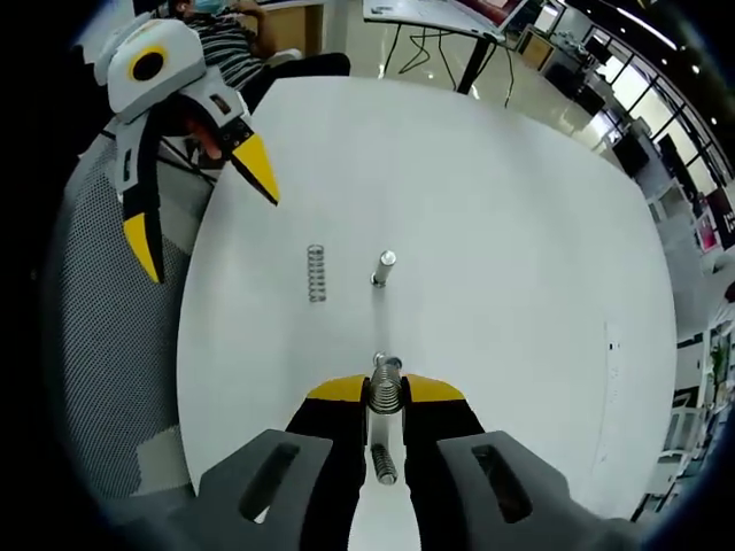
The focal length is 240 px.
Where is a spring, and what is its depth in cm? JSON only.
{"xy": [315, 251], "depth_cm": 23.2}
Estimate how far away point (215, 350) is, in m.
0.190
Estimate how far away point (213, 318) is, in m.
0.199
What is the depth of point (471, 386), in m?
0.206
